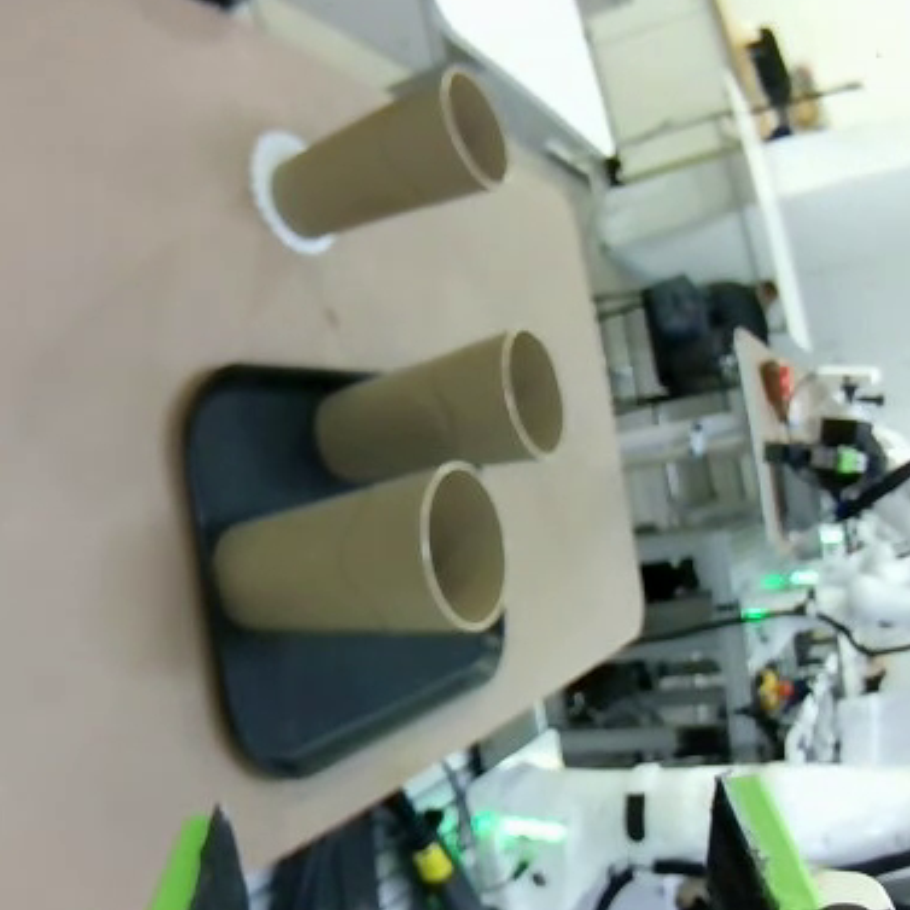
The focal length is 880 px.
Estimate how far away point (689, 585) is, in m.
2.393
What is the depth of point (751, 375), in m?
2.137
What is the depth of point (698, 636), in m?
2.351
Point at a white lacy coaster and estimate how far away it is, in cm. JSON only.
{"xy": [266, 160], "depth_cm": 61.0}
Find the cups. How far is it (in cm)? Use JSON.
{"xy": [358, 561], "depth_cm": 43.6}
